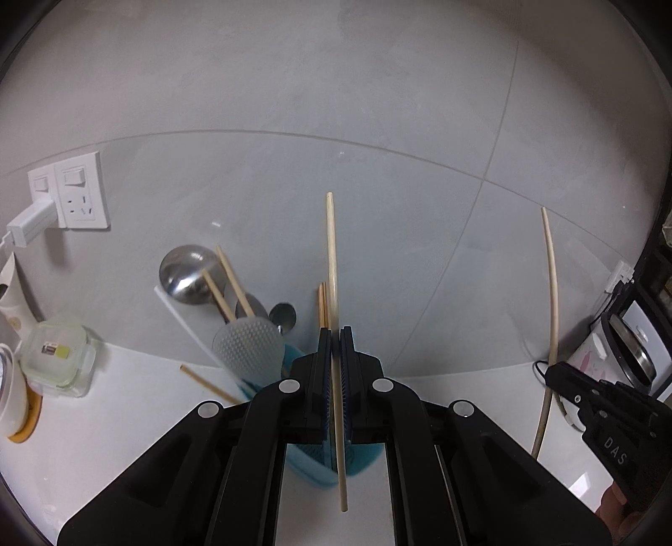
Of the spot at pixel column 248, row 180 and the spot at pixel column 374, row 302, which sits deeper in the scene? the spot at pixel column 374, row 302
Tell me the distance between the camera and the spot at pixel column 188, row 153. 7.0 inches
Give the depth of the spot at pixel column 248, row 302 relative to the camera. 9.5 inches
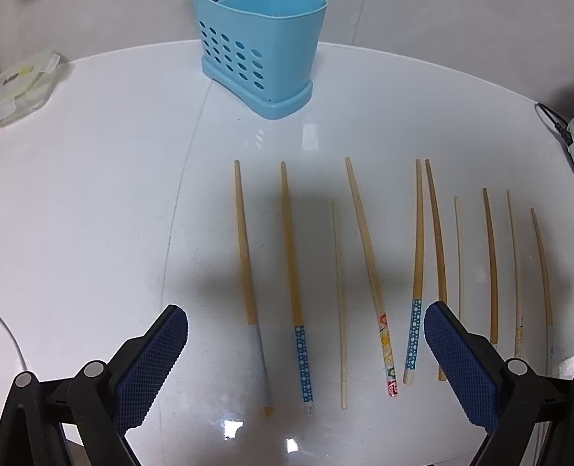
Tell me the distance between the camera and the spot at pixel column 551, row 161. 13.6 inches
Give the depth of the spot at pixel column 174, row 55 relative to the camera. 14.5 inches
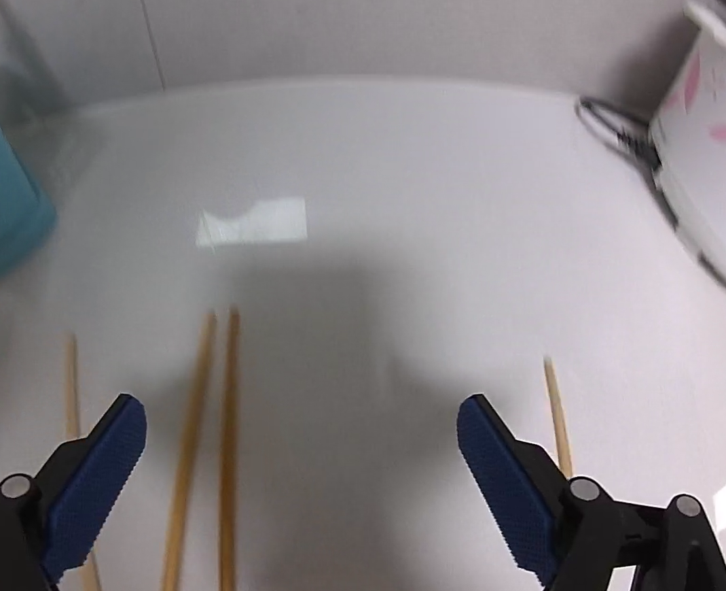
Tell me the distance between the camera and the spot at pixel column 608, row 240. 11.1 inches
Give the depth of the spot at pixel column 424, row 44 relative to the camera. 12.4 inches
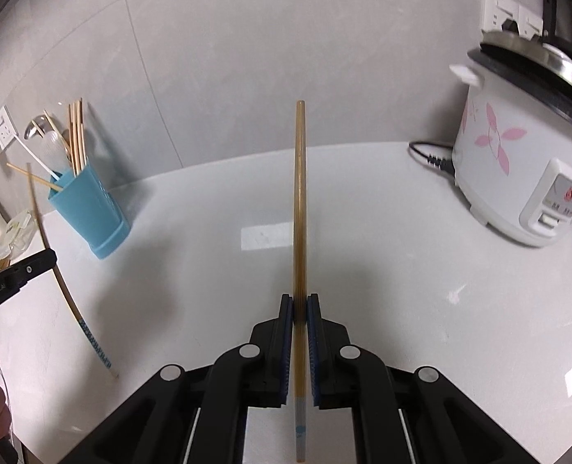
Tell me the distance between the camera and the spot at pixel column 314, row 439. 6.2 inches
Give the depth of the spot at pixel column 467, row 131 relative to the camera. 9.5 inches
